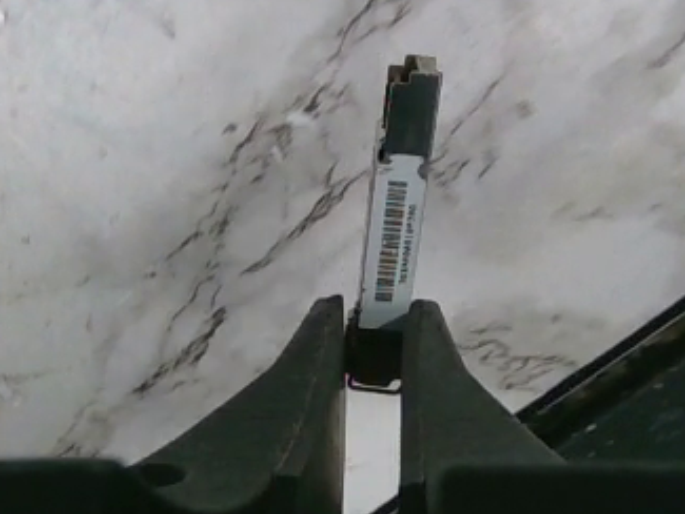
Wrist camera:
point (x=664, y=106) distance from lens (cm) = 20.1
distance point (x=355, y=70) to point (x=664, y=106) (cm) = 7.9
point (x=178, y=148) camera depth (cm) = 19.1
